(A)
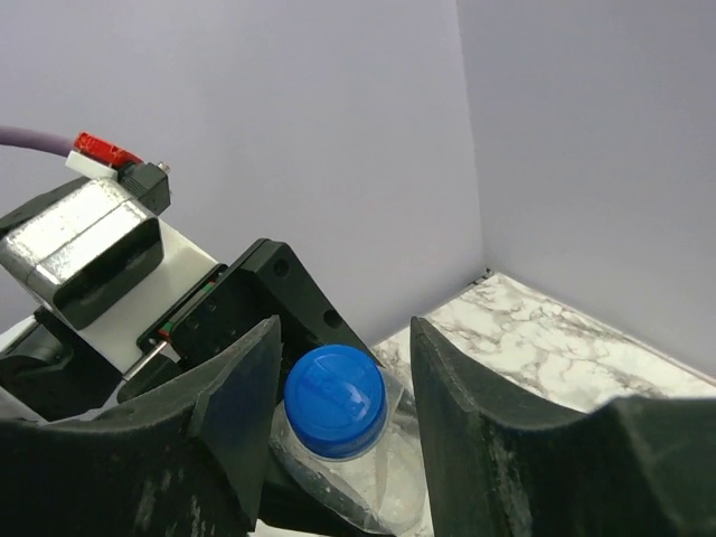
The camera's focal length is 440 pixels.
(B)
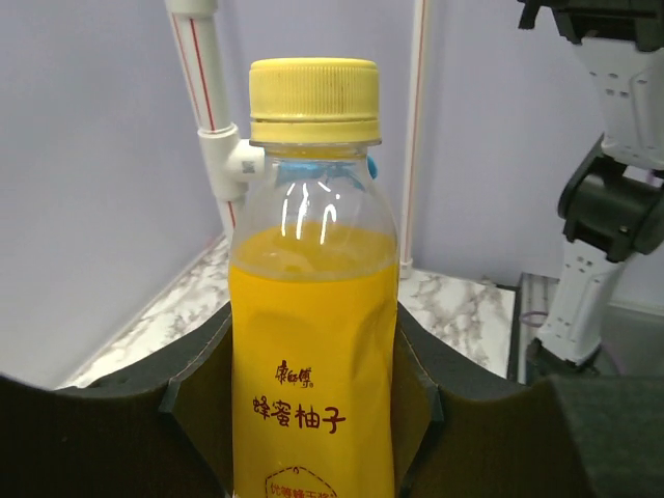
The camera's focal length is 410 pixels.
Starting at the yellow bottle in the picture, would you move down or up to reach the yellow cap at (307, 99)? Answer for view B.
Up
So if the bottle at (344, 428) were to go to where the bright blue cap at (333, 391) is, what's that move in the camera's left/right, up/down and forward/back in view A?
0.3 cm to the left, 0.9 cm up, 0.4 cm forward
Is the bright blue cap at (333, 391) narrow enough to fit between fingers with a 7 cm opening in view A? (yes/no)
Yes
